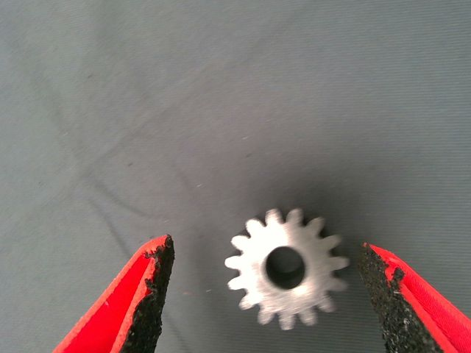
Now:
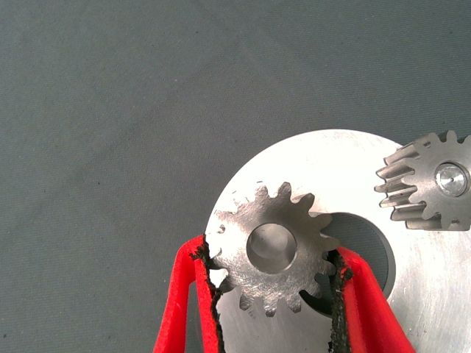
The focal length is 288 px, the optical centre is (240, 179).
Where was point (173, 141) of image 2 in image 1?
out of view
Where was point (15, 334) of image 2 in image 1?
[260, 151]
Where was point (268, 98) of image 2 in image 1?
out of view
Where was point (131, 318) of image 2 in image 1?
[396, 146]
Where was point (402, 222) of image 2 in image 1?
out of view
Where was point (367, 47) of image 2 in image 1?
out of view
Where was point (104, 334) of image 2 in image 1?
[363, 160]
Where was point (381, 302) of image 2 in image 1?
on the gripper
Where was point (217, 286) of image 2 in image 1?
on the gripper
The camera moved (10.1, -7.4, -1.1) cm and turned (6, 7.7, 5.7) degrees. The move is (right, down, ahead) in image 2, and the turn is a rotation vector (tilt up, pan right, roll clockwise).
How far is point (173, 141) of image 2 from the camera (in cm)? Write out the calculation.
Same point in image 1: out of view, so can't triangulate
Estimated depth ≈ 15.4 cm
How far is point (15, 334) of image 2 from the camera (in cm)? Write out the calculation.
Same point in image 1: (260, 151)
Lens distortion: small
With the camera's turn undone = (260, 151) rotated by (-6, -7.7, -5.7) degrees = (220, 181)
Shift in x = 220 - 15 = 205 px
Pixels from centre = 220 - 240 = -20 px
Depth = (focal length · move right - pixels from centre · move ahead) / shift = (288 · 10.1 - (-20) · (-1.1)) / 205 = (2908.8 - 22) / 205 = 2886.8 / 205 = 14.1 cm
